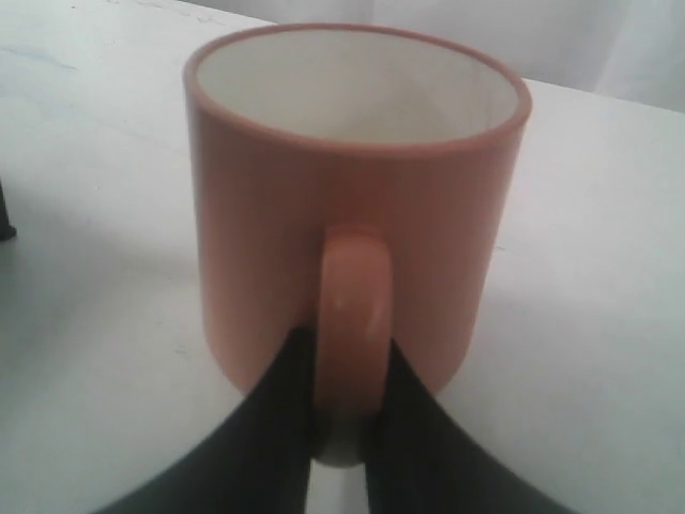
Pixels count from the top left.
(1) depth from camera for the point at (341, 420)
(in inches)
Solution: 3.8
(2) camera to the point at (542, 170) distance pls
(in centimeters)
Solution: 31.6
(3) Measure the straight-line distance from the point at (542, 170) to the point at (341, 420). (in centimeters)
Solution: 26.0
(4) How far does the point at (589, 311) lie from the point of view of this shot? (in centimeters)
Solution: 22.2
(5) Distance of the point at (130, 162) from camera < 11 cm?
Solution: no
